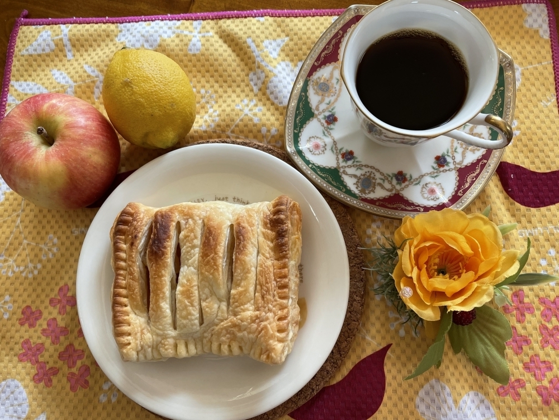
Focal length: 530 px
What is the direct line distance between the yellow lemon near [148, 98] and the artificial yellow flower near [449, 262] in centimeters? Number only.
21
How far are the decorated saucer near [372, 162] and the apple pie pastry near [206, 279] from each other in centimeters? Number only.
14
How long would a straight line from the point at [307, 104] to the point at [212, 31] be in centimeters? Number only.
10
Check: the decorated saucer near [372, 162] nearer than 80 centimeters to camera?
yes
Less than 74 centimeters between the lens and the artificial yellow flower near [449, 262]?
yes
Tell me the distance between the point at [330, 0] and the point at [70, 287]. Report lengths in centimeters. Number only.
29
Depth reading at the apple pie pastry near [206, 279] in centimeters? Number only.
33
